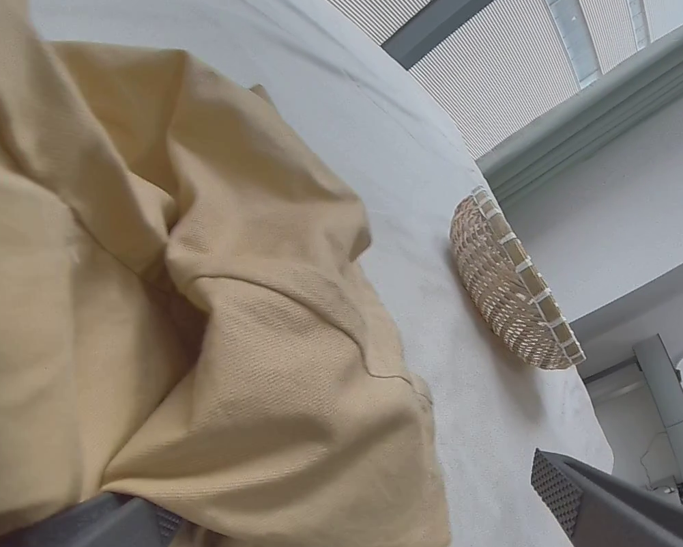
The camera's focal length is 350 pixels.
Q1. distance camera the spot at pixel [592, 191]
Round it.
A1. 159 centimeters or so.

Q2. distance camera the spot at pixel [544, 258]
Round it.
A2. 172 centimeters or so.

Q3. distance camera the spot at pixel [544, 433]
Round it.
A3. 41 centimeters or so.

